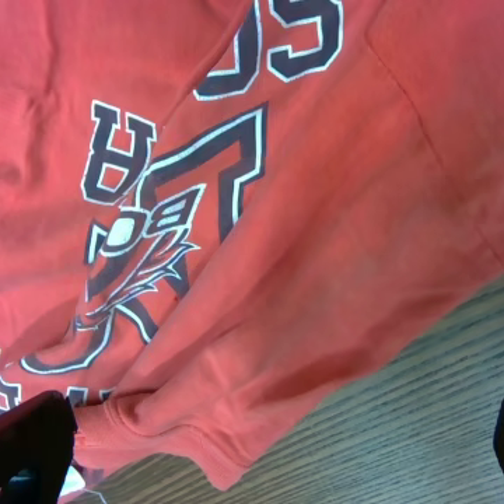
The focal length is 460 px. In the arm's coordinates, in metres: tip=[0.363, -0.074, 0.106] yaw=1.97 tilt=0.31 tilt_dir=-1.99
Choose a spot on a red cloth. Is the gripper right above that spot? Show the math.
Red cloth: pixel (405, 137)
Spot straight below the gripper: (338, 280)
Error right in the picture ≈ 0.025 m
Error up in the picture ≈ 0.061 m
Picture right, in the arm's axes = (cos(yaw), sin(yaw)) = (cos(1.97), sin(1.97)) = (-0.389, 0.921)
Picture up, in the arm's axes = (-sin(yaw), cos(yaw)) = (-0.921, -0.389)
Move = error right · picture right + error up · picture up = 0.025 · (-0.389, 0.921) + 0.061 · (-0.921, -0.389) = (-0.066, -0.001) m
Target = tip + move = (0.363, -0.074) + (-0.066, -0.001) = (0.297, -0.075) m
Distance to move = √((-0.066)² + (-0.001)²) = 0.066 m
Lined up (within 0.02 m)? 0.066 ≥ 0.02, so no
